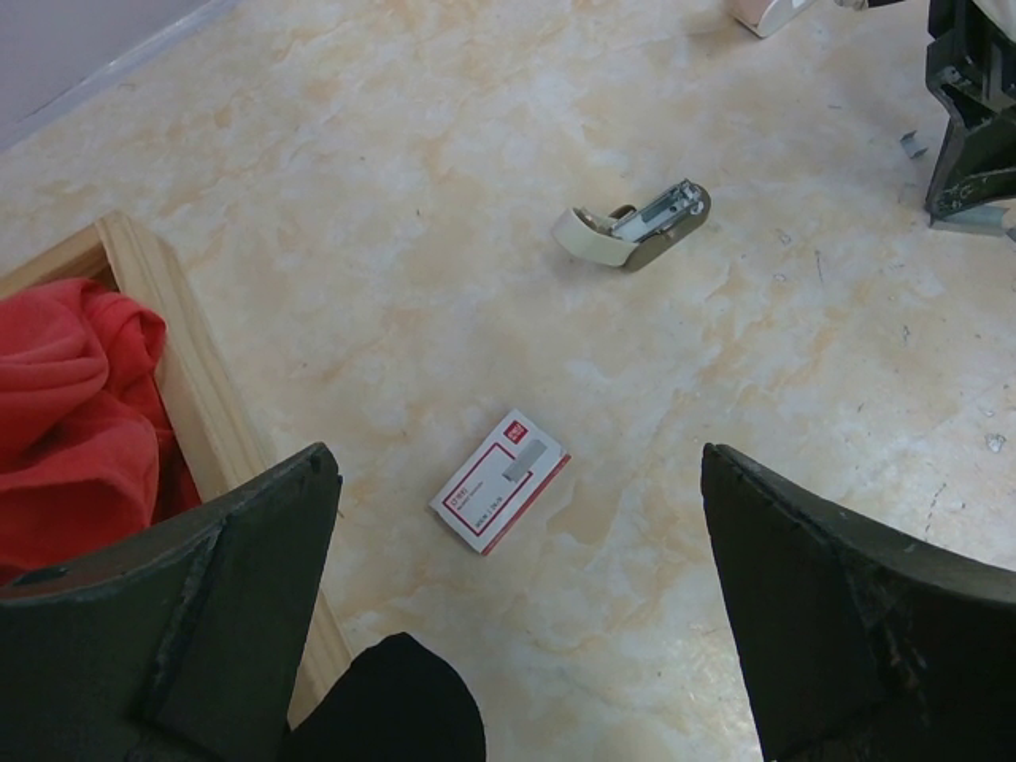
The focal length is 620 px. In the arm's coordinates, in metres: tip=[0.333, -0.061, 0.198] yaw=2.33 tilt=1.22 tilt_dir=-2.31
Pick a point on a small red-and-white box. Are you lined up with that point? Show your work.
Small red-and-white box: at (516, 461)
Spot straight below the gripper: (594, 534)
Gap right in the image ≈ -0.037 m
Gap up in the image ≈ 0.037 m
Image right, in the arm's axes = (cos(yaw), sin(yaw)) = (cos(2.33), sin(2.33)) = (-0.688, 0.725)
Image up, in the arm's axes = (-sin(yaw), cos(yaw)) = (-0.725, -0.688)
Move = gap right · image right + gap up · image up = -0.037 · (-0.688, 0.725) + 0.037 · (-0.725, -0.688) = (-0.001, -0.052) m
New position = tip + move = (0.333, -0.061) + (-0.001, -0.052) = (0.332, -0.113) m
Distance to move = √((-0.001)² + (-0.052)²) = 0.052 m
Lined up (within 0.02 m)? 0.052 ≥ 0.02, so no
